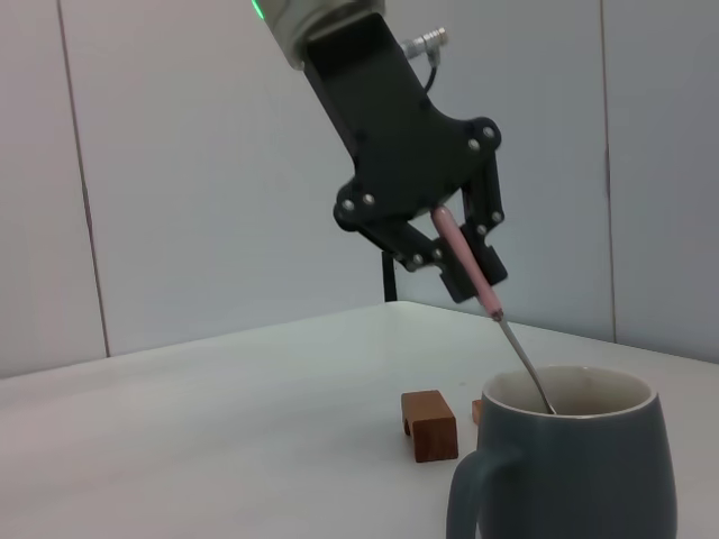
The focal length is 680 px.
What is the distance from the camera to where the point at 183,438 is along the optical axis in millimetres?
555

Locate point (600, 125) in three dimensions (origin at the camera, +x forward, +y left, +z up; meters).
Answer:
(0.701, -0.239, 0.149)

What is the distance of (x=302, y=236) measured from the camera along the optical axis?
99.4 cm

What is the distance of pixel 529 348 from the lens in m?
0.748

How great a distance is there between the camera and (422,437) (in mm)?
470

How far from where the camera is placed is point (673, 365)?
646 millimetres

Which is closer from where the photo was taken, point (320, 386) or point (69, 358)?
point (320, 386)

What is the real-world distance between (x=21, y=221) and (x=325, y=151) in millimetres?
411

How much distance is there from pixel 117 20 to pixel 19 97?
0.147m

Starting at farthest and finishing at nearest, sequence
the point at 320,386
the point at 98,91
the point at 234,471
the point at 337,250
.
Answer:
the point at 337,250 → the point at 98,91 → the point at 320,386 → the point at 234,471

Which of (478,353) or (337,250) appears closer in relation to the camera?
(478,353)

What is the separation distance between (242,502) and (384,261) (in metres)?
0.696

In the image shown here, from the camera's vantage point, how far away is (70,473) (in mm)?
503

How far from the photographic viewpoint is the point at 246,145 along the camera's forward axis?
932mm

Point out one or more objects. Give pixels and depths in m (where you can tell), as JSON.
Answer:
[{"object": "spoon", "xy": [473, 273]}, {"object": "cup", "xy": [584, 472], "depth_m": 0.287}]

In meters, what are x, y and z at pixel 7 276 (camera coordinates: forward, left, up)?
(0.798, 0.418, -0.007)

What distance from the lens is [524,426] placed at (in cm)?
29.7

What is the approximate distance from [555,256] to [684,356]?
183 millimetres
